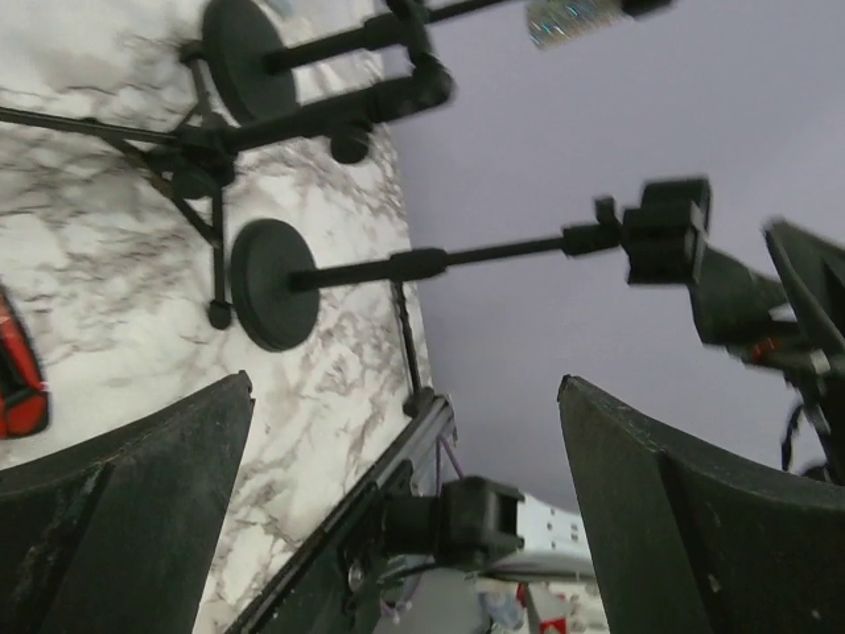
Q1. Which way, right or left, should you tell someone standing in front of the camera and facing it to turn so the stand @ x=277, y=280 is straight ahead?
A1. right

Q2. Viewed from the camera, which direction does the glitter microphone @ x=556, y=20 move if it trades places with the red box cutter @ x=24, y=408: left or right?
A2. left

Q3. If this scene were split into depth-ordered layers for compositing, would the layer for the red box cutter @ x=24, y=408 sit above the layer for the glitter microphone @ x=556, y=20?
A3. yes

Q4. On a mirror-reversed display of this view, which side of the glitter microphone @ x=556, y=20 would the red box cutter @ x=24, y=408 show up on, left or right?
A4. right

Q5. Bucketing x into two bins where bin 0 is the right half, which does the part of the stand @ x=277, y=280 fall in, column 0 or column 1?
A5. column 1

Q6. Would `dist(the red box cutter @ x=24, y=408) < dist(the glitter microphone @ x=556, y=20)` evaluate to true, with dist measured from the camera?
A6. yes

